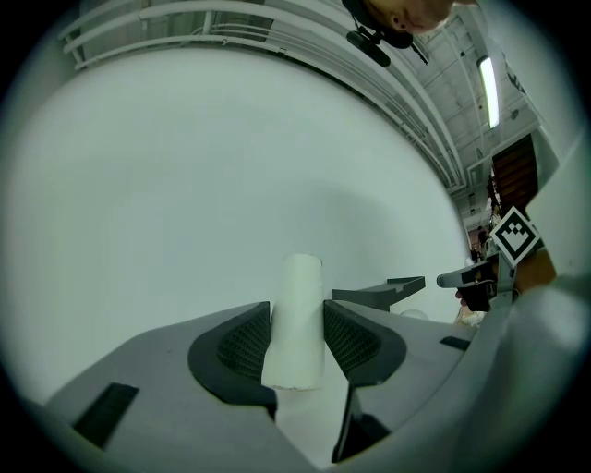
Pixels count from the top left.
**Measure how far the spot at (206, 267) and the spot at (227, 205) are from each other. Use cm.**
9.8cm.

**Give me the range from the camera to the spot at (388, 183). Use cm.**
44.6cm.

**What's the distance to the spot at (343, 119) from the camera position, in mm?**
484mm.

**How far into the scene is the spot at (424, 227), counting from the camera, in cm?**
50.3cm.

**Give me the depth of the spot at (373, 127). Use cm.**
64.2cm.

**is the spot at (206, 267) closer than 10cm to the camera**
No.

